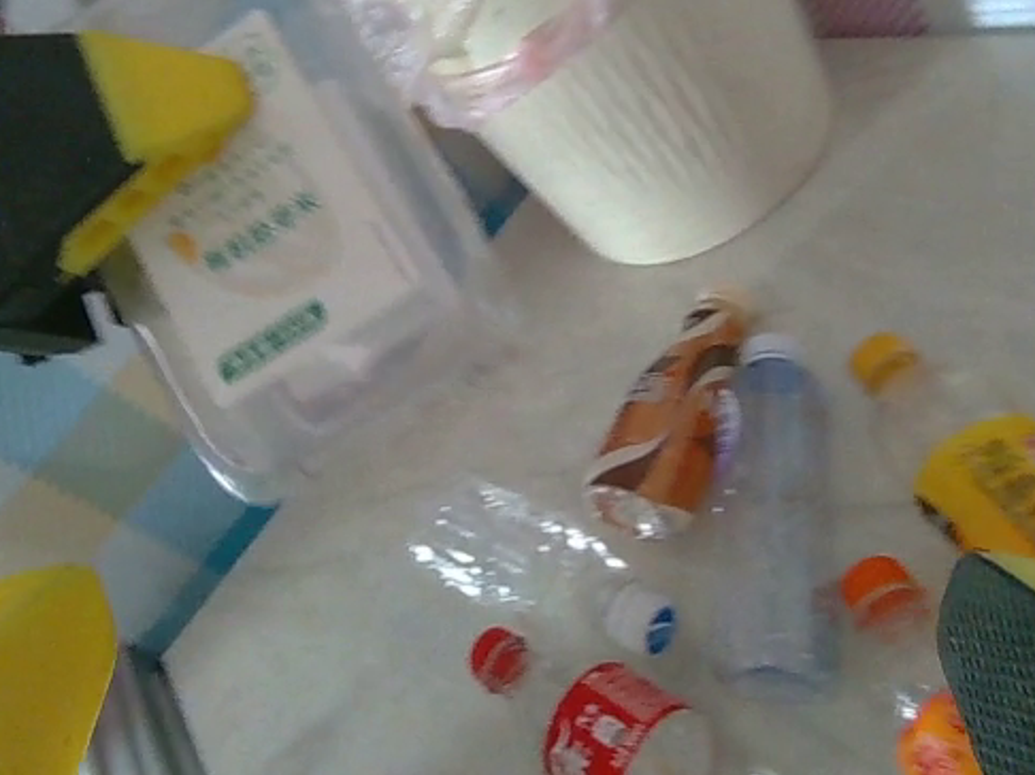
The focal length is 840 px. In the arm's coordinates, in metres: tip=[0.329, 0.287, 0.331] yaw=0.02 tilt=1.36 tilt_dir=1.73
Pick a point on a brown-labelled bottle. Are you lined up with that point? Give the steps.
Brown-labelled bottle: pixel (667, 414)
Spot straight below the gripper: below the picture
Error right in the picture ≈ -0.078 m
Error up in the picture ≈ 0.247 m
Picture right, in the arm's axes = (cos(yaw), sin(yaw)) = (cos(0.02), sin(0.02)) = (1.000, 0.020)
Picture up, in the arm's axes = (-sin(yaw), cos(yaw)) = (-0.020, 1.000)
Move = error right · picture right + error up · picture up = -0.078 · (1.000, 0.020) + 0.247 · (-0.020, 1.000) = (-0.083, 0.245) m
Goal = tip + move = (0.329, 0.287) + (-0.083, 0.245) = (0.246, 0.532) m
Distance to move = √((-0.083)² + 0.245²) = 0.259 m
Lined up (within 0.02 m)? 0.259 ≥ 0.02, so no
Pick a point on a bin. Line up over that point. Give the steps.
Bin: pixel (693, 94)
Spot straight below the gripper: below the picture
Error right in the picture ≈ 0.001 m
Error up in the picture ≈ 0.406 m
Picture right, in the arm's axes = (cos(yaw), sin(yaw)) = (cos(0.02), sin(0.02)) = (1.000, 0.020)
Picture up, in the arm's axes = (-sin(yaw), cos(yaw)) = (-0.020, 1.000)
Move = error right · picture right + error up · picture up = 0.001 · (1.000, 0.020) + 0.406 · (-0.020, 1.000) = (-0.007, 0.406) m
Goal = tip + move = (0.329, 0.287) + (-0.007, 0.406) = (0.322, 0.693) m
Distance to move = √((-0.007)² + 0.406²) = 0.406 m
Lined up before moving (within 0.02 m)? 0.406 ≥ 0.02, so no
